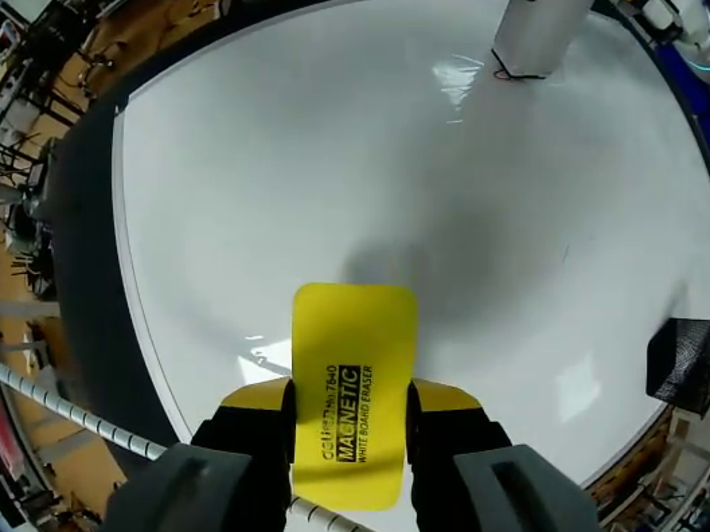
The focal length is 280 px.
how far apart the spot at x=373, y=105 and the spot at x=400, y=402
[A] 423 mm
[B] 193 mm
B
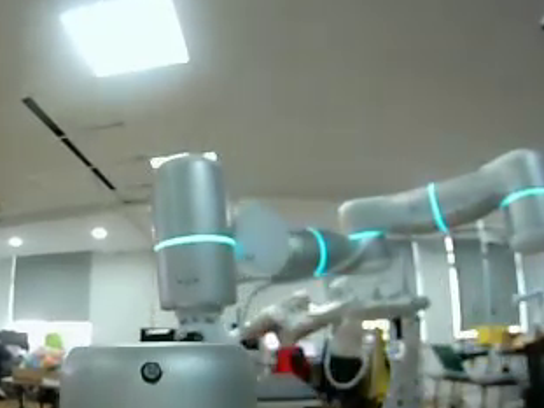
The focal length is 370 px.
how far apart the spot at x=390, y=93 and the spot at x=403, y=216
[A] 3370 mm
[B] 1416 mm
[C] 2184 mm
C
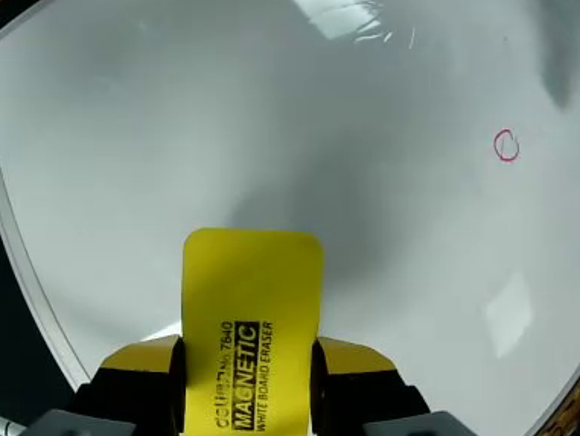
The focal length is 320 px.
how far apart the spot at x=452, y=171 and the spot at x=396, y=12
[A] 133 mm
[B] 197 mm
A
